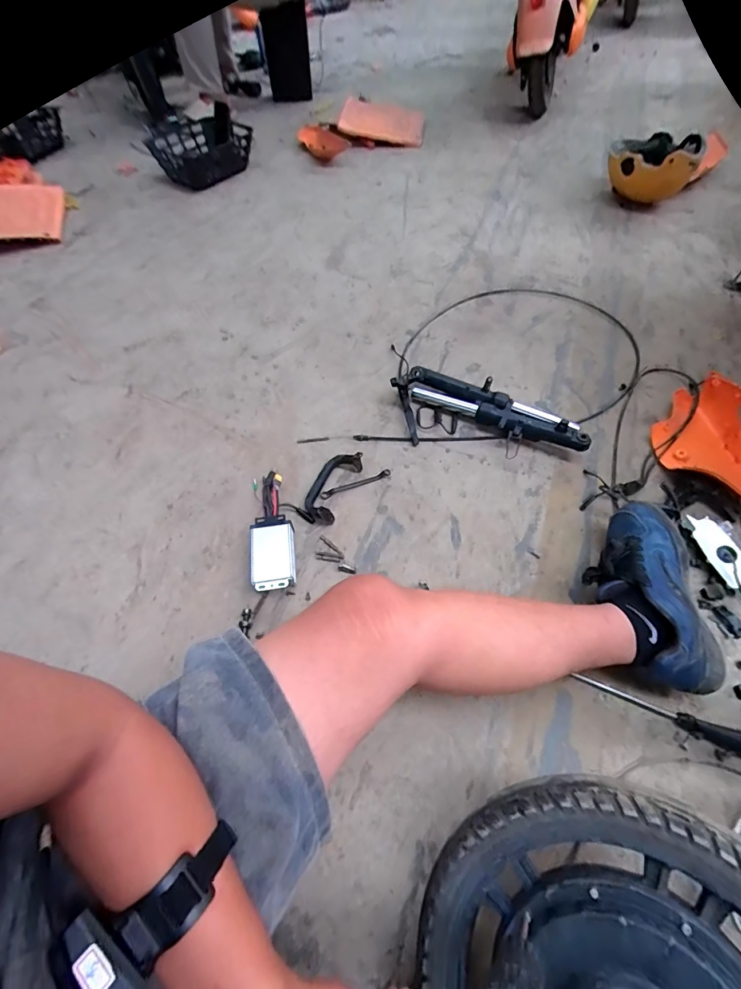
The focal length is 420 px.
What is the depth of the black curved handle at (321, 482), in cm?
77.5
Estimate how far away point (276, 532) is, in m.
0.700
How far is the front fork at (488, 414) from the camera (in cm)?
85.4
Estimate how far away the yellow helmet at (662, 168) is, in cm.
128.7
